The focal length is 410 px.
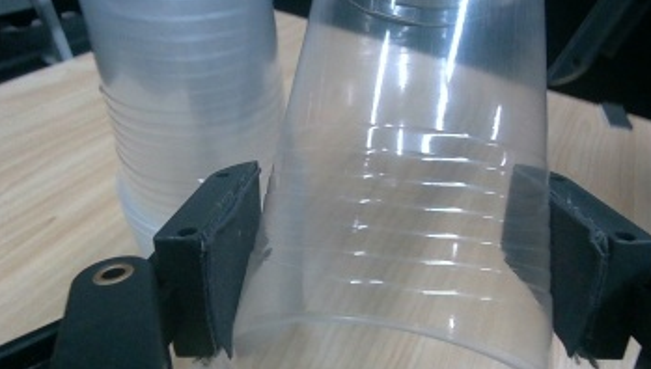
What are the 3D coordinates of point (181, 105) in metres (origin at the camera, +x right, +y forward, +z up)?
(-0.041, 0.117, 0.023)

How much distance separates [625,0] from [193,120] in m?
0.141

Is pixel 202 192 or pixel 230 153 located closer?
pixel 202 192

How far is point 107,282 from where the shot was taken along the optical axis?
0.067 m

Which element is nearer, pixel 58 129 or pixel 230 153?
pixel 230 153

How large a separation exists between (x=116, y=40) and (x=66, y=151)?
0.250 metres

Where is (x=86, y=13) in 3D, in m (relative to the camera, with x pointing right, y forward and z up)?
(-0.063, 0.109, 0.045)

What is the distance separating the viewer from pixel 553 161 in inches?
12.95

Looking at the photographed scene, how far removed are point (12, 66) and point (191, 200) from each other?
81.06 inches

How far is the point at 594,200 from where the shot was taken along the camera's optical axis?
8.1cm

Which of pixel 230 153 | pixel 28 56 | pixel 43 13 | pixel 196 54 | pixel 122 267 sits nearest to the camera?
pixel 122 267

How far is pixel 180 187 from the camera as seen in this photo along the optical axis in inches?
5.17

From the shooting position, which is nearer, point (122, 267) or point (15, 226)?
point (122, 267)

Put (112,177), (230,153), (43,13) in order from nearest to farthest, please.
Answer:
(230,153) < (112,177) < (43,13)

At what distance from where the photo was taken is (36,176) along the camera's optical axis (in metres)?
0.293

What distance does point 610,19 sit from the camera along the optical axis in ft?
0.417

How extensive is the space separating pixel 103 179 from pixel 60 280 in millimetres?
84

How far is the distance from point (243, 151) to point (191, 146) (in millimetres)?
15

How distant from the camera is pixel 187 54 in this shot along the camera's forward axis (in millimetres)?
109

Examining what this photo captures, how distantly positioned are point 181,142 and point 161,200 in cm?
2.4

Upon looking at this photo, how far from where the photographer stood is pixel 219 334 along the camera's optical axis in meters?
0.078

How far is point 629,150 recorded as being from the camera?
1.137 feet

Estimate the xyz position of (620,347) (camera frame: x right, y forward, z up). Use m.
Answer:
(0.055, 0.073, -0.031)
